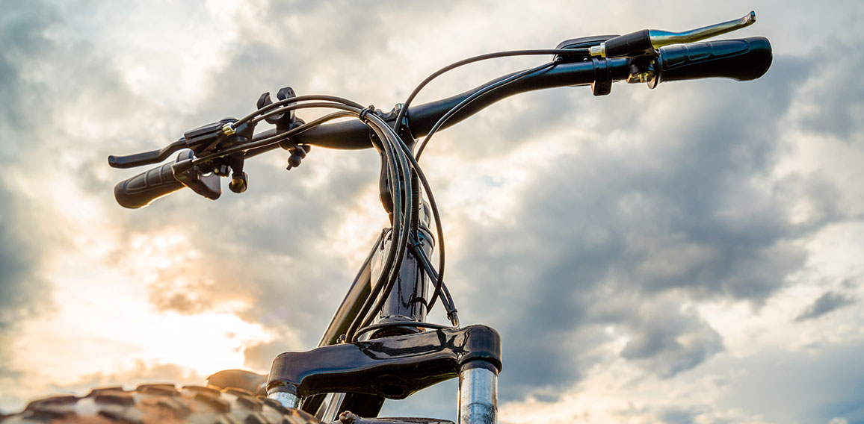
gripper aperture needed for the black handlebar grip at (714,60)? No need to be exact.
3cm
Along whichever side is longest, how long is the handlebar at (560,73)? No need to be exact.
64cm
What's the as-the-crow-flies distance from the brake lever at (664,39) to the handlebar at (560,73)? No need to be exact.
10cm
